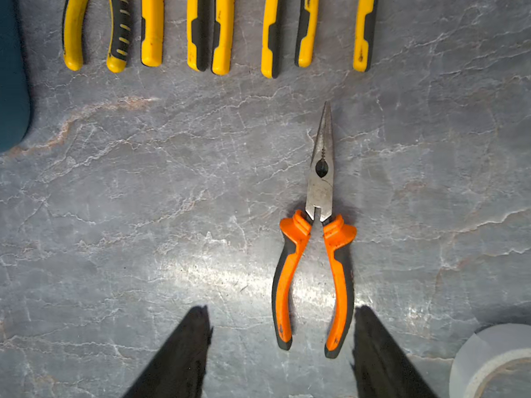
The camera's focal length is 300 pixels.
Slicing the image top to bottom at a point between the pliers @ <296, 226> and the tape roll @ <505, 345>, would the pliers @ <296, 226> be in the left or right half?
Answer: left
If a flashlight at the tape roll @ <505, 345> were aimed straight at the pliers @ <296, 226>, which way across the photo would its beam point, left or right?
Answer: left
